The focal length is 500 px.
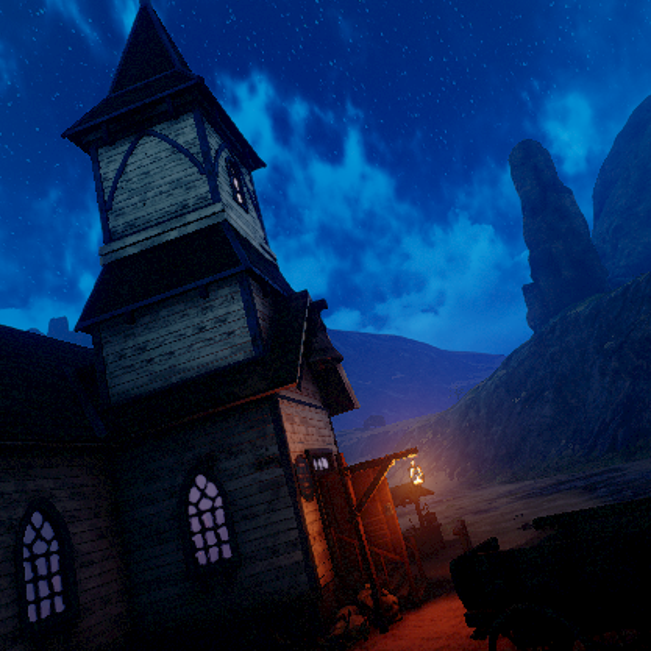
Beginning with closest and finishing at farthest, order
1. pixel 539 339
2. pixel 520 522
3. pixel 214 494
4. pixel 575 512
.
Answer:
pixel 575 512
pixel 214 494
pixel 520 522
pixel 539 339

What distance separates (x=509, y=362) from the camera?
58.4m

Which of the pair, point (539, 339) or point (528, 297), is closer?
point (539, 339)

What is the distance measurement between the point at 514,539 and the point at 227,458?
8.68 m

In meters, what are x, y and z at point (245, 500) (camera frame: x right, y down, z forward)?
(-1.62, 3.64, 10.44)

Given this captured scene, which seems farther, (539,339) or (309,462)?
(539,339)

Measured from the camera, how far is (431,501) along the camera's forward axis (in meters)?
35.0

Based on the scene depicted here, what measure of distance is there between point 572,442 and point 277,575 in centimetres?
3358

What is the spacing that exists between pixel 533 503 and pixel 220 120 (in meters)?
18.3

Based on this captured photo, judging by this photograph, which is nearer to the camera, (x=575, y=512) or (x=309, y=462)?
(x=575, y=512)

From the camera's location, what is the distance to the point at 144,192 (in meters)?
13.7

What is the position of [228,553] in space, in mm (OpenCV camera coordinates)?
(-2706, 6491, 14289)

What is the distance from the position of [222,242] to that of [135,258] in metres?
2.45

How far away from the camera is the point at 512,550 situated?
4.79m

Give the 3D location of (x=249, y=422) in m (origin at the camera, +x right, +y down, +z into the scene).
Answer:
(-1.60, 2.09, 10.85)

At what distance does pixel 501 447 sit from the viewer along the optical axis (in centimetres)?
4445

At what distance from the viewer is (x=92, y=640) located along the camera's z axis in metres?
9.50

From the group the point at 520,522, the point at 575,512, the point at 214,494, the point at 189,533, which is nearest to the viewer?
the point at 575,512

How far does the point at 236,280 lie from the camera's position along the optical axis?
1184cm

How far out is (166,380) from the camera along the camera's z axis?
11744 mm

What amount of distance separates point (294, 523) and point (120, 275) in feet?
24.2

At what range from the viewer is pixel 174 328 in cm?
1199

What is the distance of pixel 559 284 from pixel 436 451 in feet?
94.9
